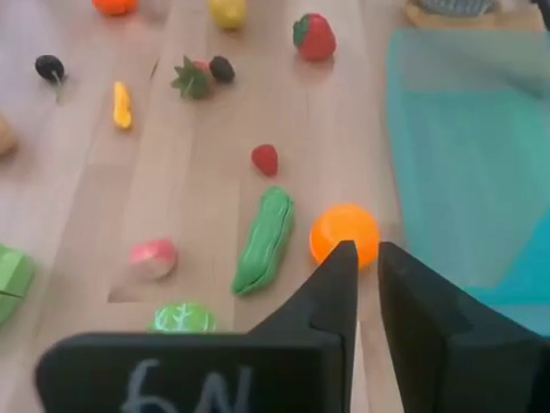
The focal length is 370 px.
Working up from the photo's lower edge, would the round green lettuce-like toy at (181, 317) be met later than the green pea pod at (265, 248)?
no
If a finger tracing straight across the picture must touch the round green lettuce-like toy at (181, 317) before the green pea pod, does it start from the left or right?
left
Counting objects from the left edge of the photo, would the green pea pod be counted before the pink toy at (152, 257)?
no
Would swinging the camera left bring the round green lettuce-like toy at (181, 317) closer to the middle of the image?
yes
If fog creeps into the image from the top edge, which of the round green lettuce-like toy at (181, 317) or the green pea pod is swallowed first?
the green pea pod
